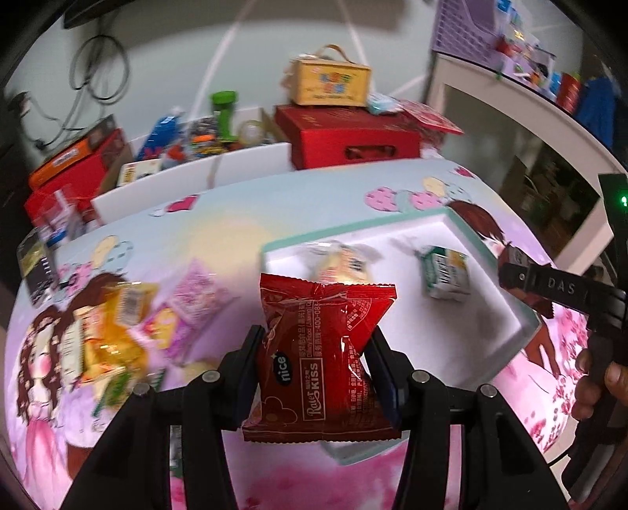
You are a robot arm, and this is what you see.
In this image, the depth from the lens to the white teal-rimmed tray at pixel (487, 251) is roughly 279 mm.
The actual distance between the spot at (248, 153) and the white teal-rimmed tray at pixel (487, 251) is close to 423 mm.
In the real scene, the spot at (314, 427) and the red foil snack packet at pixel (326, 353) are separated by 31 mm, point to point.
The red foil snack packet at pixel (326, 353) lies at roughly 89 mm from the camera.
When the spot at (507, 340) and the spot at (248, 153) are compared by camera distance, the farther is the spot at (248, 153).
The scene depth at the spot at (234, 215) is 330 mm.
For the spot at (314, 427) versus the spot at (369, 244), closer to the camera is the spot at (314, 427).
